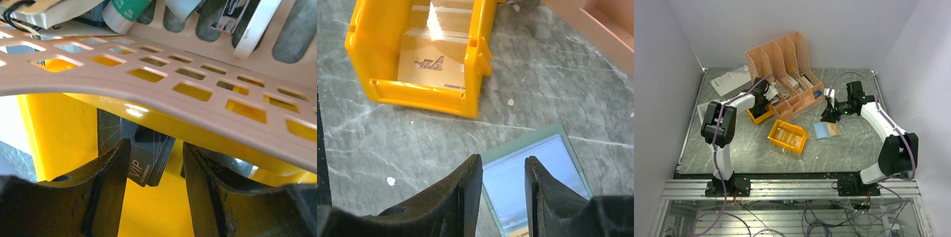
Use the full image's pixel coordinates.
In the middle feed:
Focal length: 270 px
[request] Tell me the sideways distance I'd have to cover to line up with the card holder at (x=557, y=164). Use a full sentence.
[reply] Measured sideways from the fingers, the position of the card holder at (x=557, y=164) is 4.8 cm right.
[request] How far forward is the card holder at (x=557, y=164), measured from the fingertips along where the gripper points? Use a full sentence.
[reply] The along-axis distance from the fingertips to the card holder at (x=557, y=164) works out to 6.9 cm.
